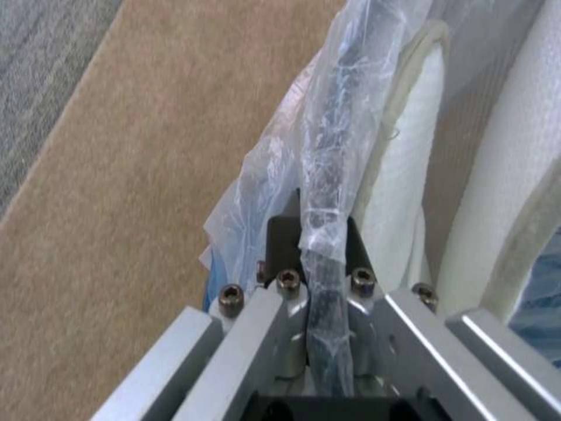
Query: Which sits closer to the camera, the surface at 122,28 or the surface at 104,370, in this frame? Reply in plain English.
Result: In this photo, of the surface at 122,28 and the surface at 104,370, the one closer to the camera is the surface at 104,370.
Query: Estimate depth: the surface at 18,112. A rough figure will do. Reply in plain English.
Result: Relative to the camera, the surface at 18,112 sits at a depth of 39 centimetres.
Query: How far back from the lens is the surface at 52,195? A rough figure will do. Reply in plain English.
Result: Seen from the camera, the surface at 52,195 lies at a depth of 37 centimetres.
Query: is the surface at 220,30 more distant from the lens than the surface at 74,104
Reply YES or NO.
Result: YES
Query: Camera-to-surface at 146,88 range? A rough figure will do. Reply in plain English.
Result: Along the camera's viewing axis, the surface at 146,88 is 43 centimetres out.
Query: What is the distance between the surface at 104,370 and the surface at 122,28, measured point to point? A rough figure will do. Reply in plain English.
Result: Between the surface at 104,370 and the surface at 122,28, the distance is 38 centimetres.
